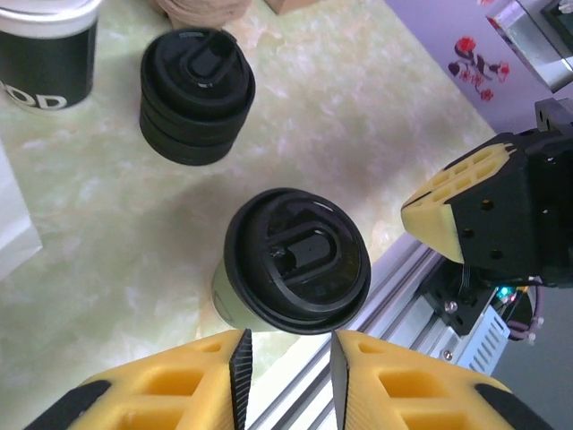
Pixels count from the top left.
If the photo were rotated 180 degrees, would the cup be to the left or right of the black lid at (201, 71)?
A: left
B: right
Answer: A
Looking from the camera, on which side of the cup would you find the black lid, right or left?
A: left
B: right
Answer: A
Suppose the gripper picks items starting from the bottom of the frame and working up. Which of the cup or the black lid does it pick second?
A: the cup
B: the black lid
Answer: B
